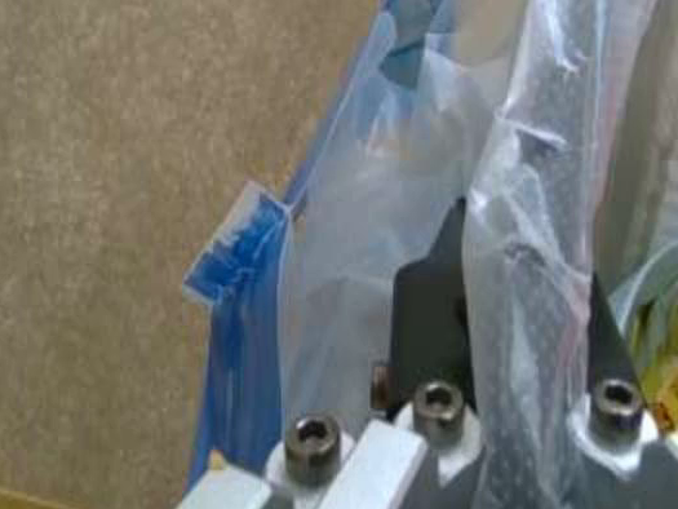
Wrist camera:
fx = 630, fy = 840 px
Operator: distance camera the spot at column 603, row 446
(A) 3.8 inches (B) 2.0 inches (C) 1.1 inches
Robot: A
Operator: Distance between the spot at column 4, row 282 and the spot at column 165, row 40 please
(A) 7.3 inches (B) 5.1 inches
Robot: A
Operator: Say the depth of the spot at column 165, row 40.
(A) 21.4 inches (B) 37.3 inches (C) 12.3 inches (D) 7.1 inches
Robot: A
Operator: What's the distance from my viewpoint to the spot at column 462, row 420?
(A) 4.0 inches (B) 8.4 inches
Robot: A
